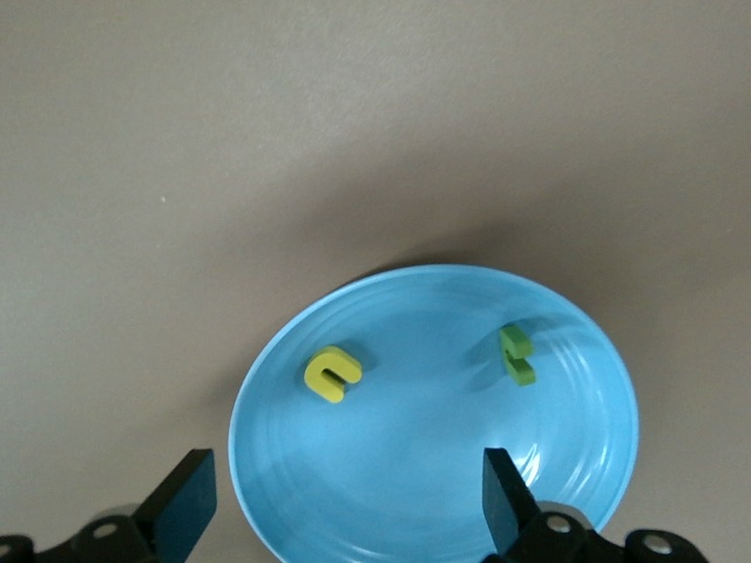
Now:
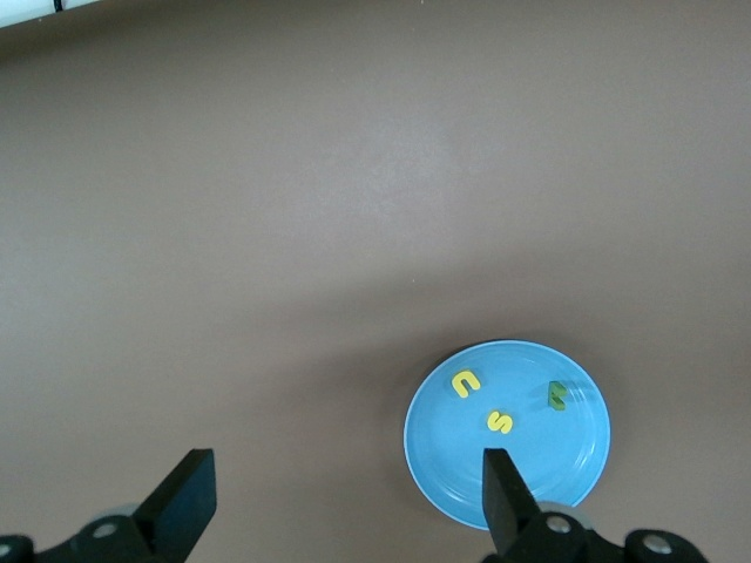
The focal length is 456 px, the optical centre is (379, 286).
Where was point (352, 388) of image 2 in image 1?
[138, 428]
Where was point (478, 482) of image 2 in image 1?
[412, 529]
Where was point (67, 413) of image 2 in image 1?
out of view
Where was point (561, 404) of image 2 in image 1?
[527, 370]
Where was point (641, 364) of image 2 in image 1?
[672, 250]
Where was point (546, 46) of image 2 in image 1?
out of view
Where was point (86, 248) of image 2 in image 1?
out of view
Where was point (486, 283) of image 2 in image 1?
[318, 162]
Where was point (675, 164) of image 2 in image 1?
out of view
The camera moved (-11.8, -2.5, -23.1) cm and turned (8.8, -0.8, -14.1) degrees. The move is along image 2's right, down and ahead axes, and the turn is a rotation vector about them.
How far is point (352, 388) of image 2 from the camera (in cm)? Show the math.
Match in image 1: (138, 428)
Lens distortion: small
Without the rotation = (138, 428) rotated by (-8.8, 0.8, 14.1) degrees = (97, 440)
Shift in x = 97 - 352 = -255 px
Pixels from centre = 97 - 379 = -282 px
Depth = (focal length * move right - pixels from centre * move ahead) / shift = (456 * (-11.8) - (-282) * (-23.1)) / (-255) = (-5380.8 - 6514.2) / (-255) = -11895 / (-255) = 46.6 cm
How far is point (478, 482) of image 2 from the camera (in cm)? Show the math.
Match in image 1: (412, 529)
Lens distortion: small
Without the rotation = (412, 529) rotated by (-8.8, 0.8, 14.1) degrees = (346, 629)
Shift in y = 629 - 482 = 147 px
Pixels from centre = 629 - 286 = 343 px
Depth = (focal length * move down - pixels from centre * move ahead) / shift = (456 * (-2.5) - 343 * (-23.1)) / 147 = (-1140 - (-7923.3)) / 147 = 6783.3 / 147 = 46.1 cm
